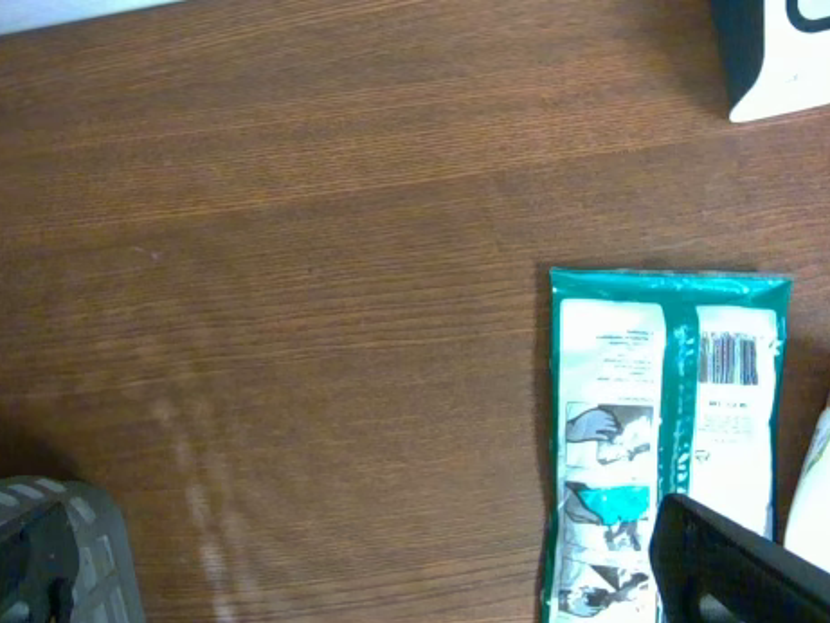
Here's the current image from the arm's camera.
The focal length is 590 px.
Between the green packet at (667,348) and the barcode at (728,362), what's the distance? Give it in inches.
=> about 1.5in
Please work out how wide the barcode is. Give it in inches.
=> about 1.3in
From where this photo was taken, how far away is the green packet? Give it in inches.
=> about 13.6in
